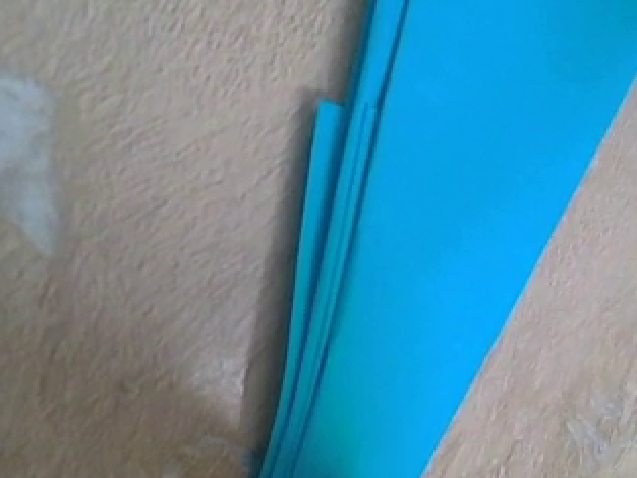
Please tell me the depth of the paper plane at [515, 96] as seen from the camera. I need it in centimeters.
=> 10 centimeters.
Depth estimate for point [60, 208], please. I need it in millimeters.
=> Roughly 67 millimeters from the viewpoint.
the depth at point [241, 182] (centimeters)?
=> About 8 centimeters from the camera.
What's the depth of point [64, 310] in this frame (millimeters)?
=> Roughly 69 millimeters from the viewpoint.
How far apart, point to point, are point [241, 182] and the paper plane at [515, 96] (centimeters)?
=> Straight line: 4 centimeters.
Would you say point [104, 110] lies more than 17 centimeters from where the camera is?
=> No
